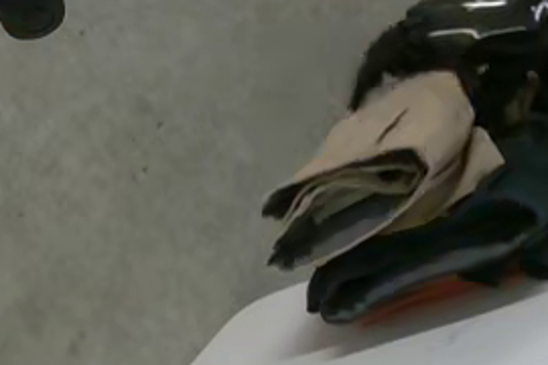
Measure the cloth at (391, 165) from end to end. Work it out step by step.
True size ≈ 17.3 cm
Endpoints: (284, 230), (472, 117)
Size in pixels = √((472 - 284)² + (230 - 117)²) = 219 px
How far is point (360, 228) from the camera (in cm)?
61.4
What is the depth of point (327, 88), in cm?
131.8
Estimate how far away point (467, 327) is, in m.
0.59
